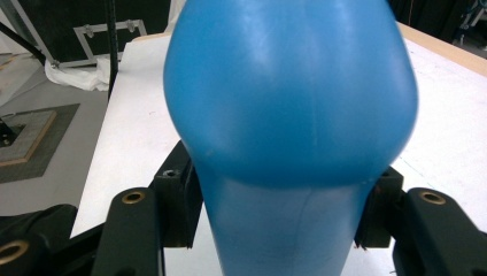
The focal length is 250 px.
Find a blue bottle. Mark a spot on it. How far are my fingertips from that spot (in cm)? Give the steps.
Where the fingertips would meet: pixel (262, 152), depth ≈ 11.2 cm
Blue bottle: pixel (290, 85), depth ≈ 4.6 cm
Ahead = object depth - fingertip depth = 4.6 - 11.2 = -6.6 cm
Right of the fingertips ≈ 0.0 cm
Down from the fingertips ≈ -1.6 cm
Straight-line distance = √(ahead² + right² + down²) = √((-6.6)² + 0.0² + (-1.6)²) = 6.8 cm
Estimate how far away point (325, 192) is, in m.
0.05
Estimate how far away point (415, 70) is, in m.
0.36
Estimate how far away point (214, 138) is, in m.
0.05
